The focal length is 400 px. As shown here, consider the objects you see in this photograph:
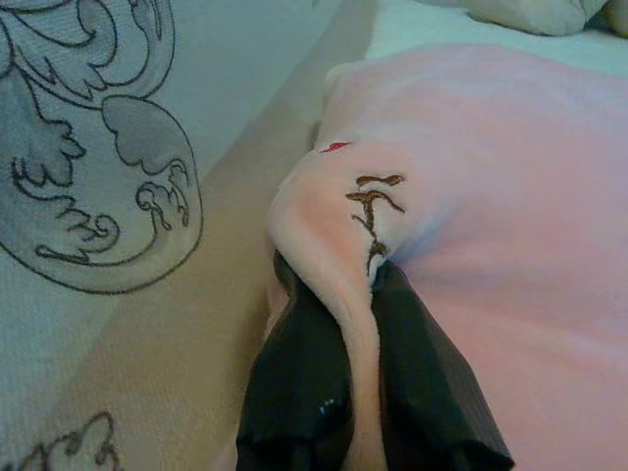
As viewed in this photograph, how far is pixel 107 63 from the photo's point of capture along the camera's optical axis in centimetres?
14.7

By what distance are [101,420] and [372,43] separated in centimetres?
68.4

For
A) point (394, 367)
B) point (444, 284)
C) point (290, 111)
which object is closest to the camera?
point (394, 367)

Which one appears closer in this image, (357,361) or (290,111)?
(357,361)

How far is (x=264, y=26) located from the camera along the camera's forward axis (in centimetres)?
29.7

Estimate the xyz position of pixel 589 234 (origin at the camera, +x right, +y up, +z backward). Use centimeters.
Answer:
(8.3, 0.0, -12.1)

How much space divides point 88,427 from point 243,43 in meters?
0.233

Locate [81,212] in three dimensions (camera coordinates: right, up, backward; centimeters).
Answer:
(-8.2, 0.8, -13.8)

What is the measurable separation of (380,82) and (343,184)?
0.355ft

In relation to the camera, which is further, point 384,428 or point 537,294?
point 537,294

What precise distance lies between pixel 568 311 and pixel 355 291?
0.242 ft

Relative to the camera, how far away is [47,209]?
0.409ft

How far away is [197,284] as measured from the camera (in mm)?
193

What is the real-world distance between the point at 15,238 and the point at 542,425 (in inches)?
5.67

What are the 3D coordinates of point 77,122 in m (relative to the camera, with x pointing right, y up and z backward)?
(-0.081, 0.038, -0.135)

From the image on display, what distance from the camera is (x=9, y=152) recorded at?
0.112 meters

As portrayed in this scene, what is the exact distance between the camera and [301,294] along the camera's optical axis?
0.071 metres

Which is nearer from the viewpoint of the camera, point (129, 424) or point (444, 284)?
point (444, 284)

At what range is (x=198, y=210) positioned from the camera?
0.689 feet

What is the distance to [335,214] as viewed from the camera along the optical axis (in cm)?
8.0

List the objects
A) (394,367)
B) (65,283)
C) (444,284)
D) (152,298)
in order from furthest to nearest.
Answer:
(152,298) → (65,283) → (444,284) → (394,367)

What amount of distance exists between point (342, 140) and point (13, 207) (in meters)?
0.096

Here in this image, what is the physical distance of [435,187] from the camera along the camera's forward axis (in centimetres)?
10.4
